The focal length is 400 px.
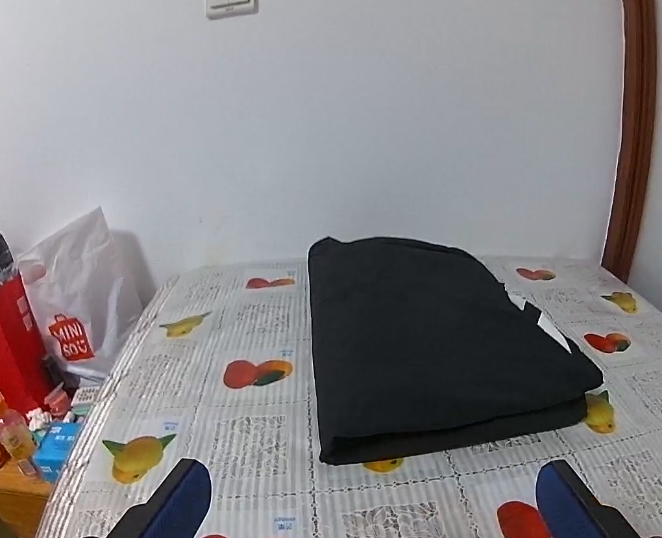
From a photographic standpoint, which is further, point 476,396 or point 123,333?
point 123,333

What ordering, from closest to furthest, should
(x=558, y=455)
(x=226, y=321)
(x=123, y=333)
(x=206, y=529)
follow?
(x=206, y=529), (x=558, y=455), (x=226, y=321), (x=123, y=333)

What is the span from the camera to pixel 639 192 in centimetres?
66.5

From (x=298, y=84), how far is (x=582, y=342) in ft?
1.990

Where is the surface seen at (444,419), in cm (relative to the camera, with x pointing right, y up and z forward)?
(9.6, -12.6, 31.1)

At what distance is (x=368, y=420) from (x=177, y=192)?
57.2 cm

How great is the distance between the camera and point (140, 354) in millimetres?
495

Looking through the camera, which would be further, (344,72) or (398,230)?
(398,230)

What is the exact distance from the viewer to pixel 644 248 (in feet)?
2.229

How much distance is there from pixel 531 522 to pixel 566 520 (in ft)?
0.757

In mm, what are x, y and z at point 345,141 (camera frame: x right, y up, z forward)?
(22, 226, 684)

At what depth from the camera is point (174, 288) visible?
68.2 cm

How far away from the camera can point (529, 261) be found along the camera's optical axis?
0.749 m

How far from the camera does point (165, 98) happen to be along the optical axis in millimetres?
637

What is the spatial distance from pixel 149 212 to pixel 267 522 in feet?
2.040

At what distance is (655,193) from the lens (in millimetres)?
629

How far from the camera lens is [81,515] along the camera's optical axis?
0.255 m
